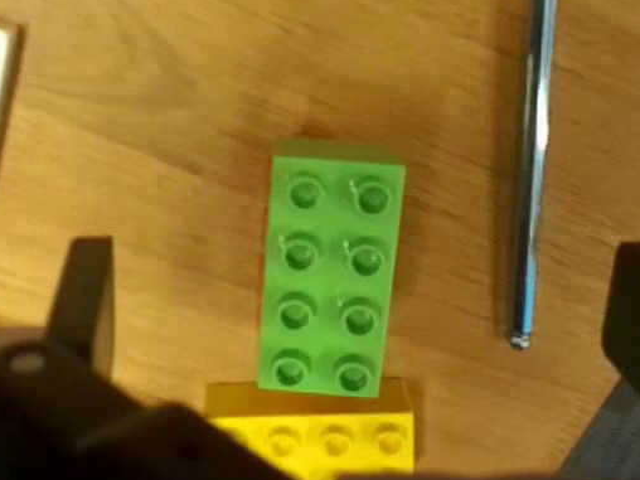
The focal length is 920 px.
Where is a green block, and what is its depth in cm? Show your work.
Position in the image: (335, 180)
Edges: (319, 392), (341, 144)
Size in pixels = √((341 - 319)² + (392 - 144)²) = 249 px
Physical size ≈ 6.7 cm
Depth = focal length · physical size / size in pixels = 920 · 6.7 / 249 = 24.8 cm
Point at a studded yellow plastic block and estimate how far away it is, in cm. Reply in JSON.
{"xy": [324, 436], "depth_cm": 26.9}
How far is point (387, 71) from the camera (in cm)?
25.9
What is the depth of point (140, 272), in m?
0.285
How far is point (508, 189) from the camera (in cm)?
26.8
